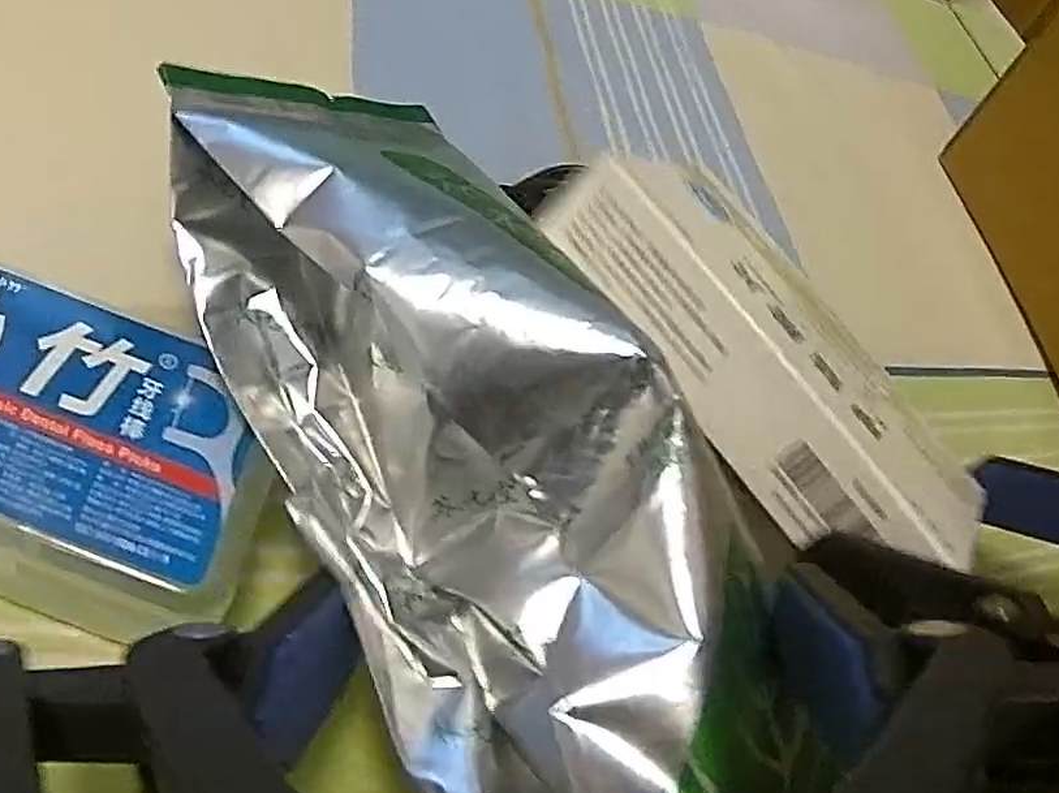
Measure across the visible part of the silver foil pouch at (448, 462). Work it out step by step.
True size: about 5.9 cm
Edges: (300, 531), (661, 364)
Apparent size = sqrt((661 - 300)^2 + (531 - 364)^2) = 398 px
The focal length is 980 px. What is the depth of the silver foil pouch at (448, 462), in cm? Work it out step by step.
Distance from the camera = focal length * true size / apparent size = 980 * 5.9 / 398 = 14.5 cm
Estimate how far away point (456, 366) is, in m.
0.14
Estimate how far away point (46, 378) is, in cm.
15.6
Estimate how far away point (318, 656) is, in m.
0.13
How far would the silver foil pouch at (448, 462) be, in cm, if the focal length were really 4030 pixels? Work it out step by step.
Distance from the camera = focal length * true size / apparent size = 4030 * 5.9 / 398 = 59.7 cm
